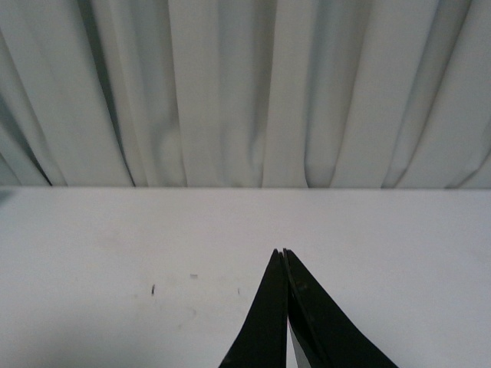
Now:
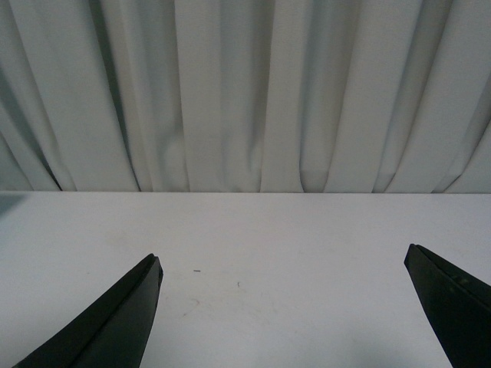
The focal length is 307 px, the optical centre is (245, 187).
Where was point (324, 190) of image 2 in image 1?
[331, 185]
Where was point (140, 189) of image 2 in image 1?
[134, 185]
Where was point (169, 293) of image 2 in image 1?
[164, 301]
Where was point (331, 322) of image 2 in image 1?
hidden
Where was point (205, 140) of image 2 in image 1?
[203, 133]
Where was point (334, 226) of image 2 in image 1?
[341, 226]
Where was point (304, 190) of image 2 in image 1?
[308, 185]
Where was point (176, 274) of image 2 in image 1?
[171, 280]
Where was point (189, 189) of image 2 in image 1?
[186, 185]
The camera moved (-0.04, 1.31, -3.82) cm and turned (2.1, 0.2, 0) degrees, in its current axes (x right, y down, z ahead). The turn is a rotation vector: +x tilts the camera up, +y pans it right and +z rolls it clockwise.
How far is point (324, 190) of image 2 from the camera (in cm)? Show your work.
Match in image 1: (331, 185)
Lens distortion: small
With the camera's turn undone = (331, 185) rotated by (-2.1, -0.2, 0) degrees = (330, 196)
Shift in x = 330 - 324 = 6 px, too small to triangulate
Depth: about 62.0 cm
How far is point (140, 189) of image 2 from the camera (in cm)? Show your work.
Match in image 1: (134, 185)
Lens distortion: small
With the camera's turn undone = (134, 185) rotated by (-2.1, -0.2, 0) degrees = (133, 196)
Shift in x = 133 - 140 = -7 px, too small to triangulate
Depth: about 63.9 cm
